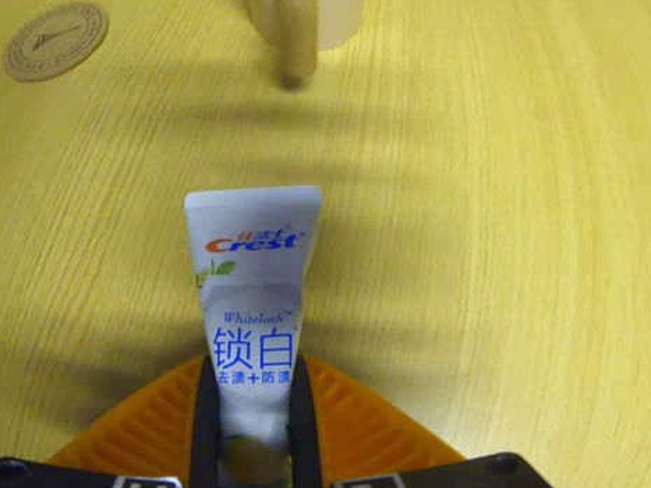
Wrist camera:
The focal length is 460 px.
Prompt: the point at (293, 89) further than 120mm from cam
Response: Yes

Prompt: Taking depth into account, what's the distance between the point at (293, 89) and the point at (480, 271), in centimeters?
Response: 15.3cm

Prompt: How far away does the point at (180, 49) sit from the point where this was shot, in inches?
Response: 10.0in

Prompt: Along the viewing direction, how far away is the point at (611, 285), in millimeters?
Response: 210mm

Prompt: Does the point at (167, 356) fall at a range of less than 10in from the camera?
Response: Yes

